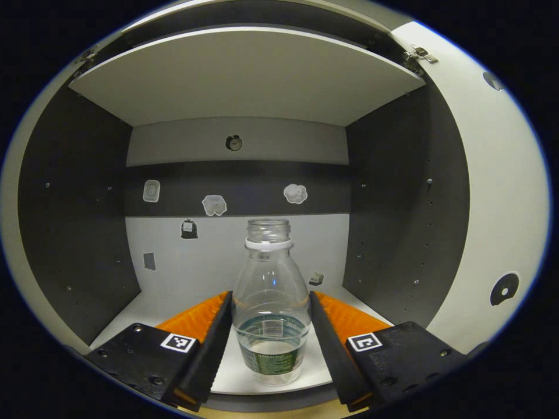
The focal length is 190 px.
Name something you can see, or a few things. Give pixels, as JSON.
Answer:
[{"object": "clear plastic bottle", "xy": [270, 314]}]

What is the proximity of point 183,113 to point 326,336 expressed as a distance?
1.393ft

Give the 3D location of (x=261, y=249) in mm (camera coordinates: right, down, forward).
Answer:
(-12, 30, 121)

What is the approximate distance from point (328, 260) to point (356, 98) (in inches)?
14.16

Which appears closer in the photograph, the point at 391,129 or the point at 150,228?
the point at 391,129

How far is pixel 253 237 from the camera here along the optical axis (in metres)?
0.125

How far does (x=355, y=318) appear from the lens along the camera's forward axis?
9.3cm

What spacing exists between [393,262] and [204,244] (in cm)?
33.7

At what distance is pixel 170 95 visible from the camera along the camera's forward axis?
8.27 inches

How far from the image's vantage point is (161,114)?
0.885ft

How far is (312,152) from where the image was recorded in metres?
0.356

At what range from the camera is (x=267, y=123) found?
33.7 cm

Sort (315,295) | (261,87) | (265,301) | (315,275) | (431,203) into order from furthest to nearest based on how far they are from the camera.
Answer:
1. (315,275)
2. (261,87)
3. (431,203)
4. (315,295)
5. (265,301)

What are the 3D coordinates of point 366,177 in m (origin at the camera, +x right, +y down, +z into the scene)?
(0.166, -0.070, 0.323)

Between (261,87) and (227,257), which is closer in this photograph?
(261,87)

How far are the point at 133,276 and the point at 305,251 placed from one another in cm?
38.8

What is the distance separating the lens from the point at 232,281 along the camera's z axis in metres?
0.339

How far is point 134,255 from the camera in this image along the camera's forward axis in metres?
0.302
